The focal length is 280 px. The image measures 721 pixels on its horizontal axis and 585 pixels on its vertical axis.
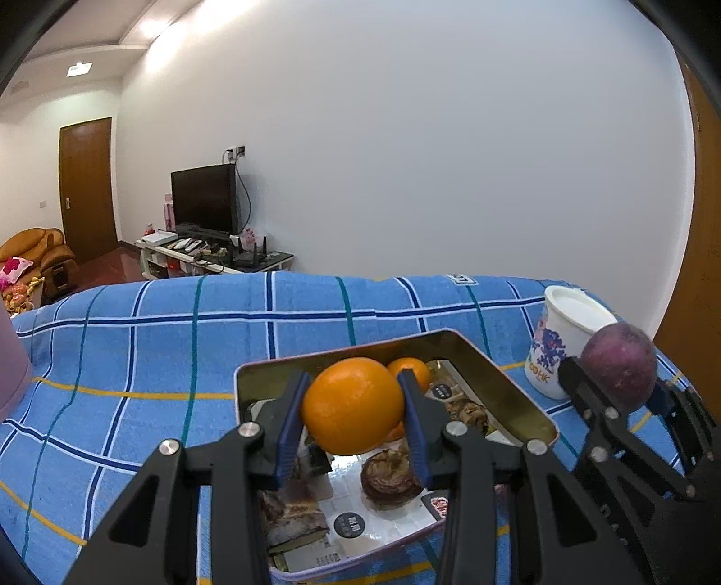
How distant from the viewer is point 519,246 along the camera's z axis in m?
0.976

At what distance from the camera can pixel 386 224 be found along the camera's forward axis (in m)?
1.228

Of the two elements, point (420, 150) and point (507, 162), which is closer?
point (507, 162)

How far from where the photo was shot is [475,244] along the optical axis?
1070mm

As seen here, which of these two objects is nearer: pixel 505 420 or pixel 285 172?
pixel 505 420

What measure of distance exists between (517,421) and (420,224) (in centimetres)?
108.9

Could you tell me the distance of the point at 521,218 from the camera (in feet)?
3.039

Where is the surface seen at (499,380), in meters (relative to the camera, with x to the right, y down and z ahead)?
(0.122, 0.060, 0.201)

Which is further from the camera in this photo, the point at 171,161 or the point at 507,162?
the point at 171,161

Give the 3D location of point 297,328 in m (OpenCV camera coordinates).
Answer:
(-0.053, 0.020, 0.260)

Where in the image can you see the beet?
(620, 371)

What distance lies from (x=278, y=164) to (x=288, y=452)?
157.7 cm

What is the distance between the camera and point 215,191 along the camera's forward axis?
4.786 feet

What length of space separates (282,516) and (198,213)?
198.5 cm

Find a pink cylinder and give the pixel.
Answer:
(11,374)

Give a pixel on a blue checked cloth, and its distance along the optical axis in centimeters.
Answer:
[180, 342], 23.1 centimeters

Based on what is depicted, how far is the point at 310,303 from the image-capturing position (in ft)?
0.897

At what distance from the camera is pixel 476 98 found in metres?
0.794

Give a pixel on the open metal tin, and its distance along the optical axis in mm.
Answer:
[509,383], 188 mm

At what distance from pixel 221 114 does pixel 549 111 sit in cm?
189.0

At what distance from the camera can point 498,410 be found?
0.203 m
